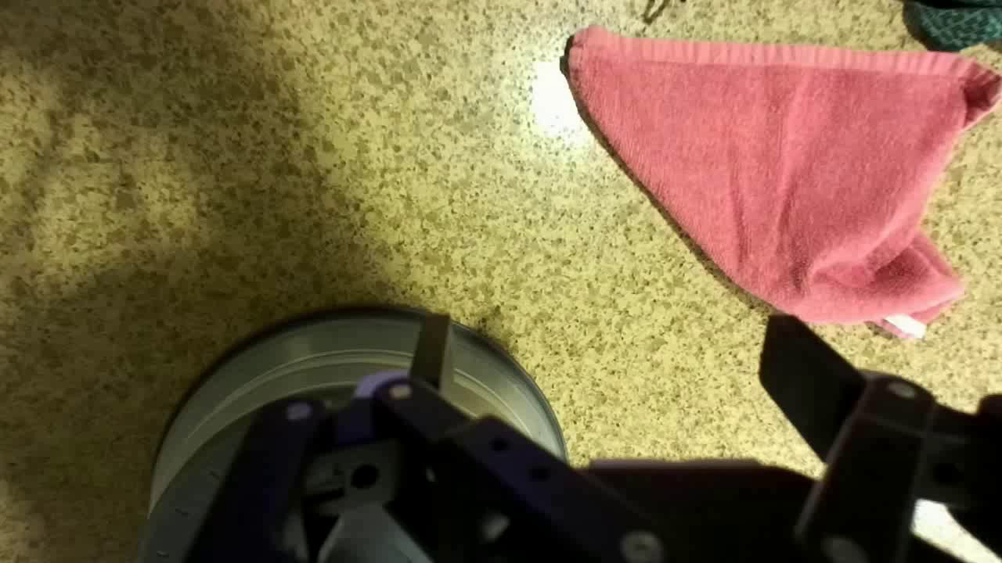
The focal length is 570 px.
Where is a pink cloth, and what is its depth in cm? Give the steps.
Location: (784, 139)
Edge pixels: (767, 301), (786, 46)
Apparent size = sqrt((786 - 767)^2 + (301 - 46)^2) = 256 px
Actual size: about 15.6 cm
Distance from the camera = focal length * actual size / apparent size = 570 * 15.6 / 256 = 34.7 cm
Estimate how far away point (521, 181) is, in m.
0.347
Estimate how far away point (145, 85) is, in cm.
31.2
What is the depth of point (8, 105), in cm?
30.5
